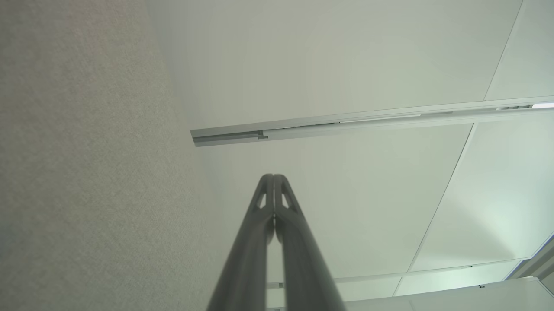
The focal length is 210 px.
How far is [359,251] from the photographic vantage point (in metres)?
1.162

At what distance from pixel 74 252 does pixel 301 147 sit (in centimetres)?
70.7

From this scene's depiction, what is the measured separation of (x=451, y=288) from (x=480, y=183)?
3.248 feet

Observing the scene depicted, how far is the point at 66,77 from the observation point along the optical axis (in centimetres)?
14.6

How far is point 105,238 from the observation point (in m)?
0.166

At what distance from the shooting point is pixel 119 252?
0.583ft

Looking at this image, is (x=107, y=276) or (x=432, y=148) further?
(x=432, y=148)

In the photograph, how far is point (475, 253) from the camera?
1.256 m

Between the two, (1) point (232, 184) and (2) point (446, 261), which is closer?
(1) point (232, 184)

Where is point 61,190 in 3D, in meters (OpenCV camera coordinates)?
(-0.145, 0.018, 0.135)

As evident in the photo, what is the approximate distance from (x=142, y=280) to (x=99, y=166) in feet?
0.387

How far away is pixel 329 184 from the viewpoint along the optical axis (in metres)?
0.902

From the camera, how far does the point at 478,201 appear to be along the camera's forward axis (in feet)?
3.345

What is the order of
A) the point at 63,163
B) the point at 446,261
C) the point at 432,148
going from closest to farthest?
the point at 63,163
the point at 432,148
the point at 446,261

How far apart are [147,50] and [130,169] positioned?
160 millimetres

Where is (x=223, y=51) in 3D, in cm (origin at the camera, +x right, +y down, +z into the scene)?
(-15.1, -31.8, 58.8)

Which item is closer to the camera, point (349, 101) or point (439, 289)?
point (349, 101)

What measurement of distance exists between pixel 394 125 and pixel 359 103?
173mm

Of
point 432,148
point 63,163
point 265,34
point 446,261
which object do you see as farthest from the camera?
point 446,261

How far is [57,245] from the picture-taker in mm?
128

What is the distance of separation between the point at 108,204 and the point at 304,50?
2.051ft

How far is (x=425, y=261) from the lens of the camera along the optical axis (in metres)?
1.259

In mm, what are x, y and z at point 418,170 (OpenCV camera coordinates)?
(606, 28, 905)
